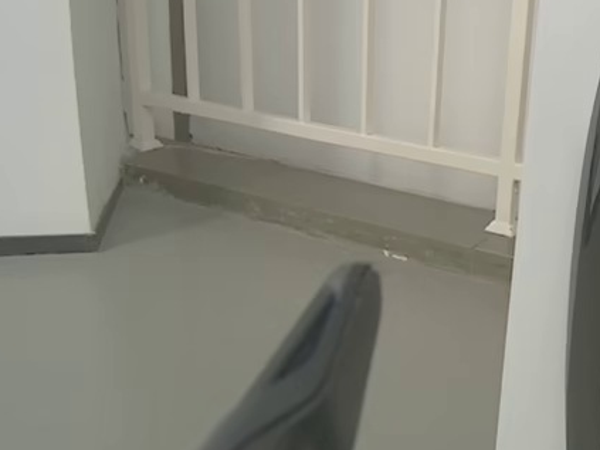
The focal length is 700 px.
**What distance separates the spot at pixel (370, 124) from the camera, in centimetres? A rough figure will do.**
Looks like 173 centimetres.

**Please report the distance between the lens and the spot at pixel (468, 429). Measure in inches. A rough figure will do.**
Estimated at 40 inches.

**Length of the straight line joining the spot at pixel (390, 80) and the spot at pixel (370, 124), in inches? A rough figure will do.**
Estimated: 5 inches.

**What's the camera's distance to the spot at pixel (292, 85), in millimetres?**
Roughly 1839 millimetres from the viewpoint.

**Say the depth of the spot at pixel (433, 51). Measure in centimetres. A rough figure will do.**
About 155 centimetres.

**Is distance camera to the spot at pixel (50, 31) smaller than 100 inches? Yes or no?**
Yes.

